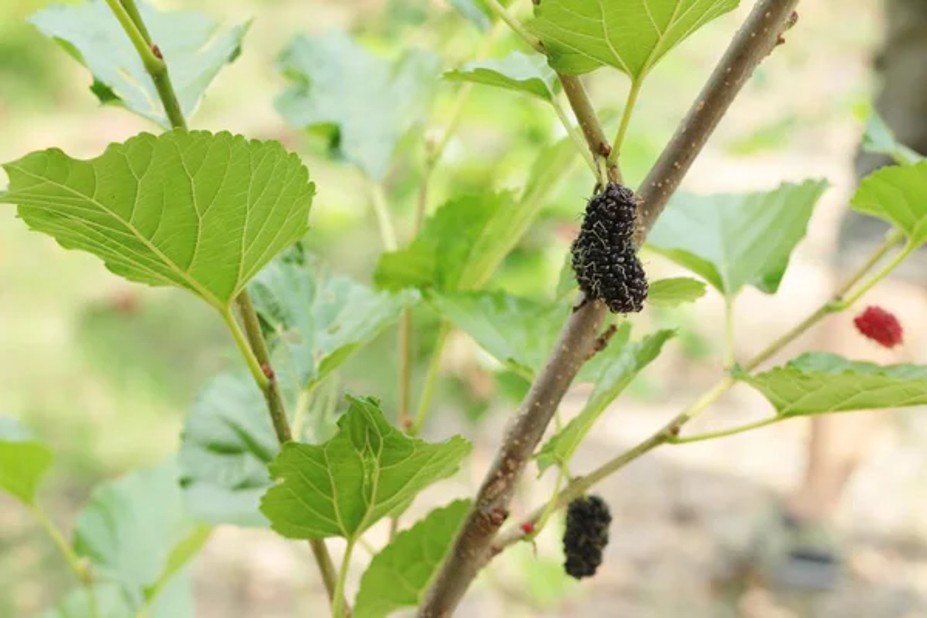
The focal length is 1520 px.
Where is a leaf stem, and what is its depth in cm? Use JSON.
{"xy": [725, 431], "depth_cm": 34.5}
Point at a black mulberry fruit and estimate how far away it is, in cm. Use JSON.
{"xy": [611, 252], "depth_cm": 30.7}
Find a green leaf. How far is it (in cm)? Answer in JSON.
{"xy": [354, 476], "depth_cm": 32.7}
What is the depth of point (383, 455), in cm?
32.1
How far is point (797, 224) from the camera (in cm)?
39.1
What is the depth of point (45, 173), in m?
0.285
